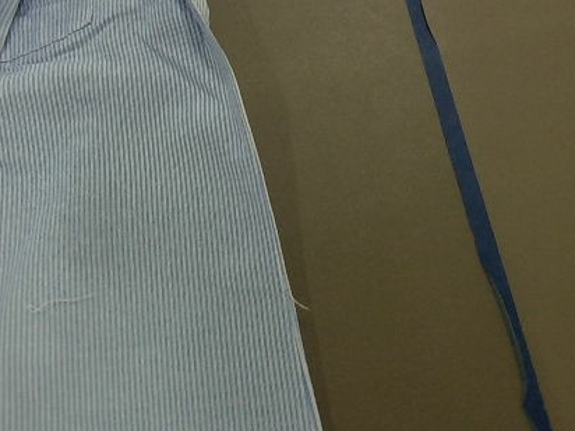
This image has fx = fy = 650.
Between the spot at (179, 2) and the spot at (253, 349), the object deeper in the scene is the spot at (179, 2).
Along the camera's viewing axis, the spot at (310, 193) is 12.6 inches out.
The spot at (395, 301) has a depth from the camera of 11.8 inches.
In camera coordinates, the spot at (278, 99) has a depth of 13.3 inches.
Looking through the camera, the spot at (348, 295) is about 11.9 inches away.
